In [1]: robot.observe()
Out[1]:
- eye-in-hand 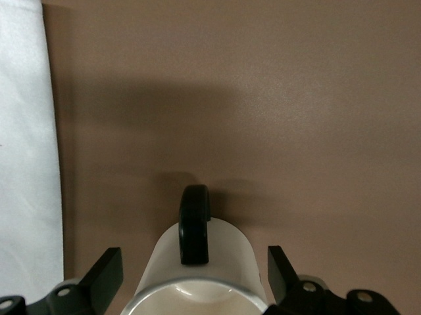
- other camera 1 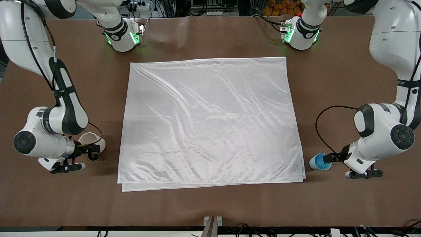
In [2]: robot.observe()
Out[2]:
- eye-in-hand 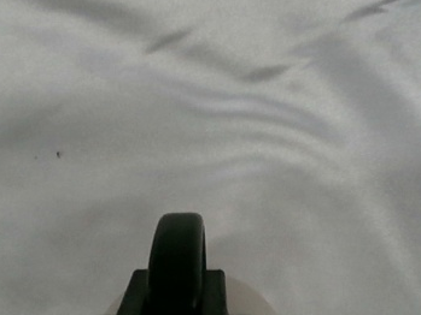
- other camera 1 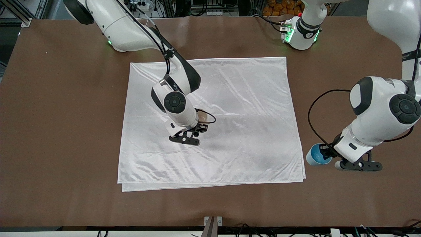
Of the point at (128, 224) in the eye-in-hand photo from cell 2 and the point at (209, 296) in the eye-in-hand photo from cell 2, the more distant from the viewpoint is the point at (128, 224) in the eye-in-hand photo from cell 2.
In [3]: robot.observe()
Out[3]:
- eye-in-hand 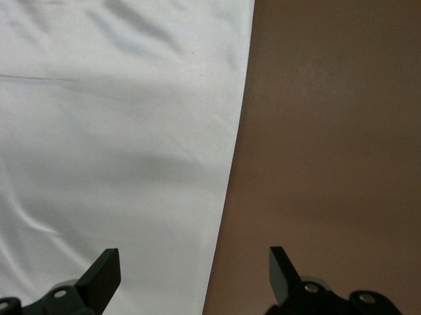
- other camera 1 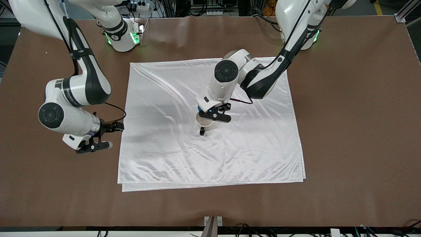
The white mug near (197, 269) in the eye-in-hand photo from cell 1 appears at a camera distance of 0.140 meters.
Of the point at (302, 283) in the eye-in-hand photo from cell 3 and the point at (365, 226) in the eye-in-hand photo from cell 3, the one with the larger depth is the point at (365, 226) in the eye-in-hand photo from cell 3.
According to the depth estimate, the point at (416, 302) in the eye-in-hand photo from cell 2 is 0.243 meters from the camera.
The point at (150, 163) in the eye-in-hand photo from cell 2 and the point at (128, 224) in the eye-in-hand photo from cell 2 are 0.035 meters apart.
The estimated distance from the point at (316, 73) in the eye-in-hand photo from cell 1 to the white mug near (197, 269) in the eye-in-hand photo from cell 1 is 0.157 meters.
